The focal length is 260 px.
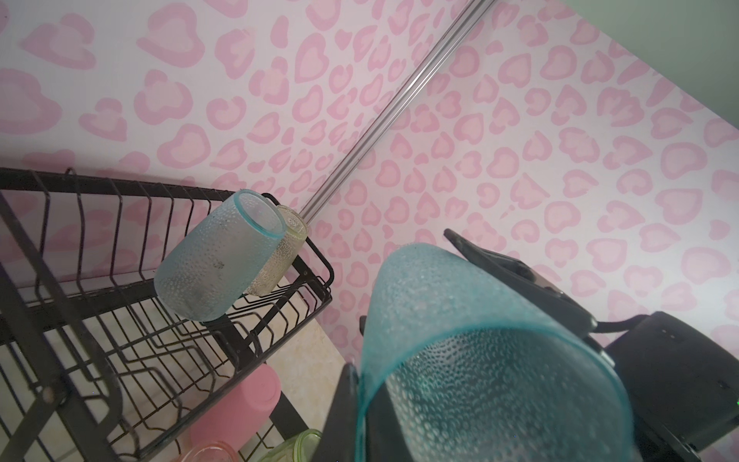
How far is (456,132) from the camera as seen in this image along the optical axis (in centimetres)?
66.0

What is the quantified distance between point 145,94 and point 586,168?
0.808 metres

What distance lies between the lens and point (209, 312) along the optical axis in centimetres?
25.0

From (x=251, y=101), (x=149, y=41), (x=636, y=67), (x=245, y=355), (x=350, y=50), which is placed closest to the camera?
(x=149, y=41)

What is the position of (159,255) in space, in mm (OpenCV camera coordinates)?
(-379, 43, 489)

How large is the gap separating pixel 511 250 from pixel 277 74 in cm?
61.1

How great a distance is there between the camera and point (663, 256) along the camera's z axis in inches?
21.29

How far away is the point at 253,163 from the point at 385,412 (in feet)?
1.657

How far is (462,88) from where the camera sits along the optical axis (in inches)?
25.67

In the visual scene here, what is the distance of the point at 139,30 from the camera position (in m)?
0.259

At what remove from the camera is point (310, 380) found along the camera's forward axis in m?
0.567

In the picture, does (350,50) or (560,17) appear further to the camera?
(560,17)

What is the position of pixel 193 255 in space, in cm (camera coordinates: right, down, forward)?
(-15.0, 2.0, 23.3)

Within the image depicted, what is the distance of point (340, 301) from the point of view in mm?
776

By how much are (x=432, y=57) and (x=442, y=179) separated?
0.929 feet

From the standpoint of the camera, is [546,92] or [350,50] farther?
[546,92]

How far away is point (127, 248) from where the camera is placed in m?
0.429
